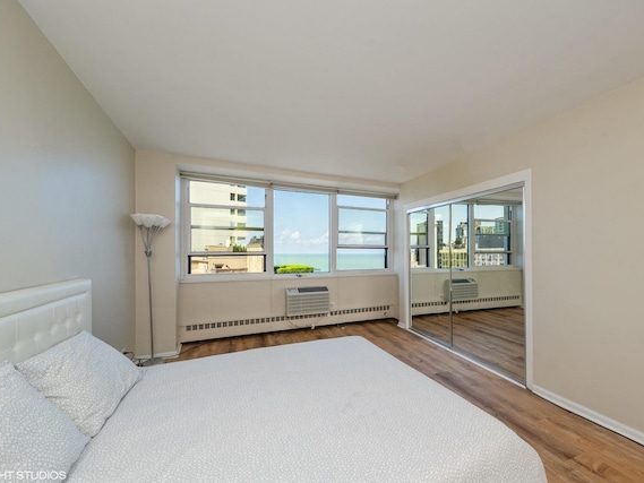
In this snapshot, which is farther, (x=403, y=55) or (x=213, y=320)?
(x=213, y=320)

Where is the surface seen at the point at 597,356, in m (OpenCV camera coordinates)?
(2.11, 0.88, 1.85)

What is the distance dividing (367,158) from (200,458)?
123 inches

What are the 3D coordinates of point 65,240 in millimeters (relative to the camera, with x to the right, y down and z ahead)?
(-1651, -8, 1784)

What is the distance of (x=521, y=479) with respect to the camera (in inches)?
38.4

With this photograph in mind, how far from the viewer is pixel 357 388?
1419mm

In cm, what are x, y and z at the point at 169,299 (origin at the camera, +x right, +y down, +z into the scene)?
(-182, 69, 324)

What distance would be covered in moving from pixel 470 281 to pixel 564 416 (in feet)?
6.82

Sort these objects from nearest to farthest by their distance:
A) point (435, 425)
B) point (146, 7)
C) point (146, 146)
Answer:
point (435, 425) < point (146, 7) < point (146, 146)

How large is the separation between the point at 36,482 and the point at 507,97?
3112 millimetres

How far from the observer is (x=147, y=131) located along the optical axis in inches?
106

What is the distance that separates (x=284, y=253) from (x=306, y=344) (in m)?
2.30

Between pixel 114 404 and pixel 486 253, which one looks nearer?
pixel 114 404

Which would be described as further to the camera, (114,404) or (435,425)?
(114,404)

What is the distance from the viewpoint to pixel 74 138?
186 centimetres

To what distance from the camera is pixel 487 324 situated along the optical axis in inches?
140

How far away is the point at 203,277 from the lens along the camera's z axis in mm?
3750

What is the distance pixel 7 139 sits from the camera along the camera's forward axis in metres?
1.30

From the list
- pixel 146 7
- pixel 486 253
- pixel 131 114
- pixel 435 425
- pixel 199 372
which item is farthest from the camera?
pixel 486 253

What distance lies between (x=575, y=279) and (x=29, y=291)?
3.56m

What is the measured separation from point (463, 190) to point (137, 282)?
3.99m

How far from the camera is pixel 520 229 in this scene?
2752 millimetres

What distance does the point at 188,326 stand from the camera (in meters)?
3.60
